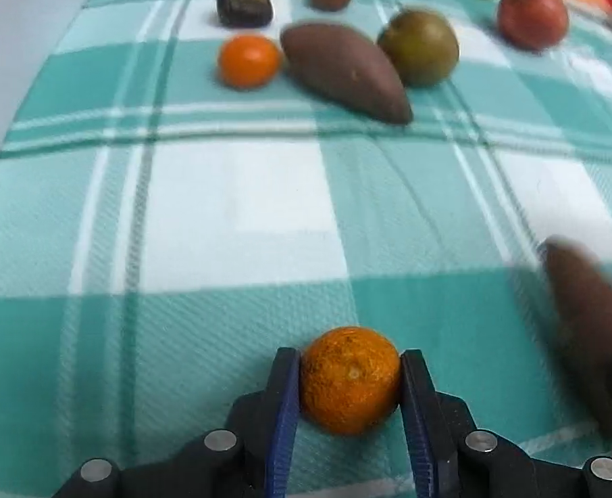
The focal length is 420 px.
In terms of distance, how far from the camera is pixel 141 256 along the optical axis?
149mm

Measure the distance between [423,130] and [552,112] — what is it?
0.125 m

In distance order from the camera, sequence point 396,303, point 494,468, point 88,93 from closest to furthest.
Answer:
1. point 494,468
2. point 396,303
3. point 88,93

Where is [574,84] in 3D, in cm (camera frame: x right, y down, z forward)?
(23.0, -14.5, 28.9)

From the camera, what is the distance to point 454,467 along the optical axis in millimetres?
68

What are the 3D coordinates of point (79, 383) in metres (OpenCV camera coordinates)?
(-0.076, 0.044, 0.119)

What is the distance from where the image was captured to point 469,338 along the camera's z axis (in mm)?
144

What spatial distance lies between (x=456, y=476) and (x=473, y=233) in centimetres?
12.6

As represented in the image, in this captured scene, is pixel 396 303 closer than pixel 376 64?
Yes

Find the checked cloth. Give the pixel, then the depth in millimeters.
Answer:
(244,213), 165 millimeters

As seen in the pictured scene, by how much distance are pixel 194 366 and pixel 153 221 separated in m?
0.062

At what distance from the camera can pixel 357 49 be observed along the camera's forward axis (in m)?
0.193

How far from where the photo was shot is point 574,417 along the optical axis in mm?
128

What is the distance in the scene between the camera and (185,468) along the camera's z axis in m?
0.068

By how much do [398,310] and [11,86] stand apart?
8.93 inches

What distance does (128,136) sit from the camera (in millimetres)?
183

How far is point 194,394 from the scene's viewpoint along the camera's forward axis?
123mm

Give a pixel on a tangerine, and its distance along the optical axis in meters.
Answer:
(350, 380), 0.108 meters

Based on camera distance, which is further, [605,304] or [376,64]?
[376,64]
